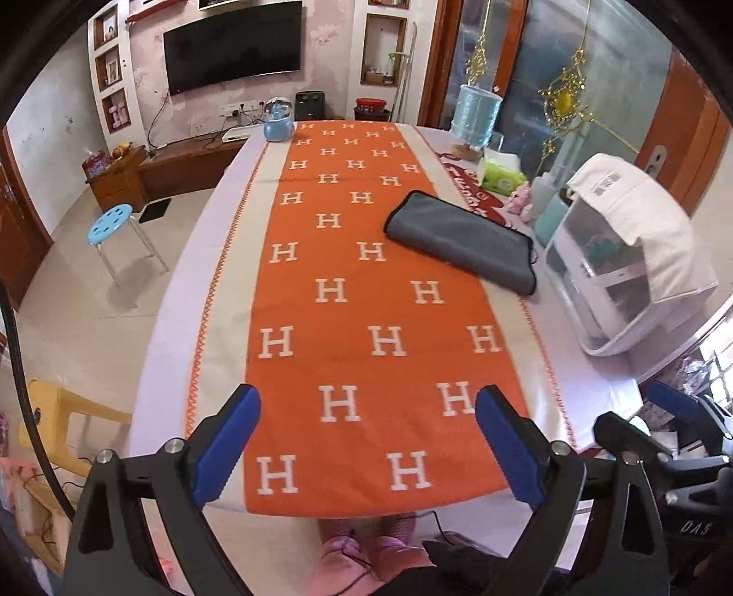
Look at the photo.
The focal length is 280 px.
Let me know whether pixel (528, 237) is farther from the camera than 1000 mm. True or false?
false

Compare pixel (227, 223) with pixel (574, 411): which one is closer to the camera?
pixel (574, 411)

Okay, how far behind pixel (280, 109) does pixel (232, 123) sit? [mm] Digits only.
1070

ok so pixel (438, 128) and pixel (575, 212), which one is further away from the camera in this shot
pixel (438, 128)

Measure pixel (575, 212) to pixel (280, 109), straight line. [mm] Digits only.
844

